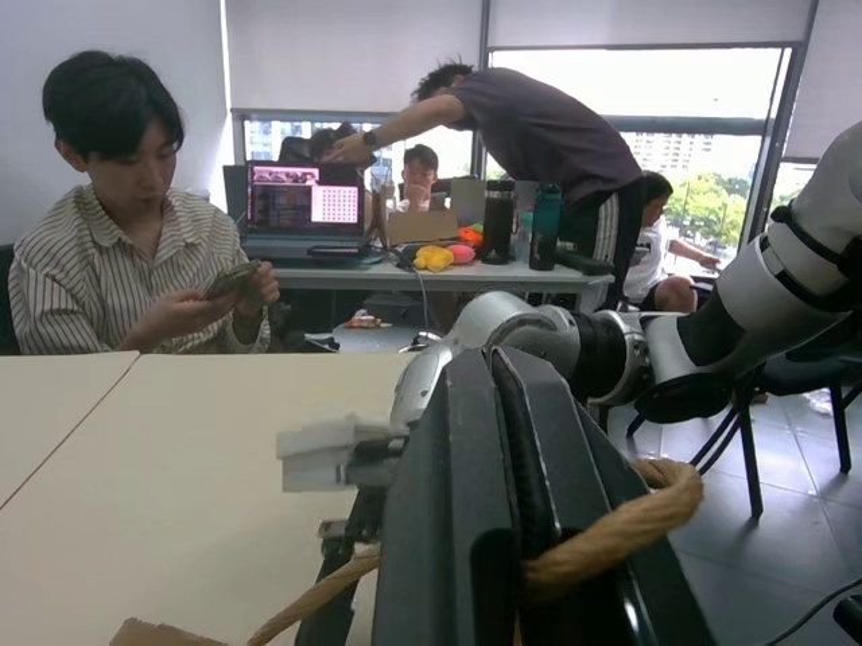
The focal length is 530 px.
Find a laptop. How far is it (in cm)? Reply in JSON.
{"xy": [306, 207], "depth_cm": 143.1}
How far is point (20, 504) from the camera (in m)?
0.41
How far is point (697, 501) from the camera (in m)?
0.06
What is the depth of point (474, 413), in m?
0.07
